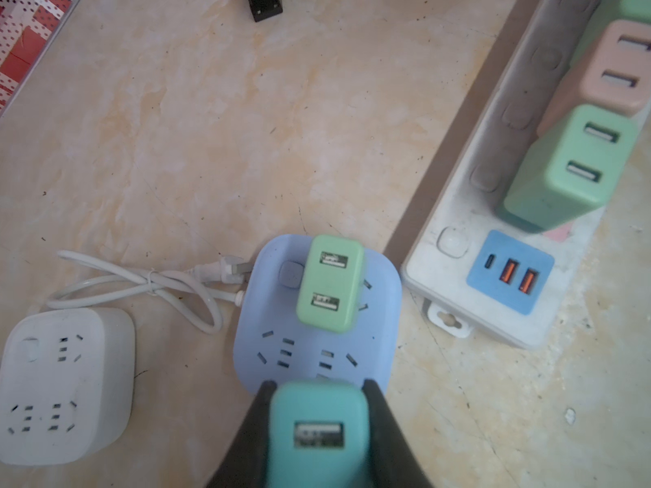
The range from the camera to the white socket cube at pixel x=61, y=381 is 0.193 m.
The distance between the lens and the strip at pixel x=449, y=271 is 0.159 m.
From the camera, the light green plug at pixel x=329, y=287 is more distant than the teal plug at pixel x=319, y=436 by 0.055 m.
Seen from the camera, the blue socket cube at pixel x=380, y=338 lies at a depth of 0.158 m.
The range from the camera to the spot at pixel x=24, y=314 is 0.251 m.
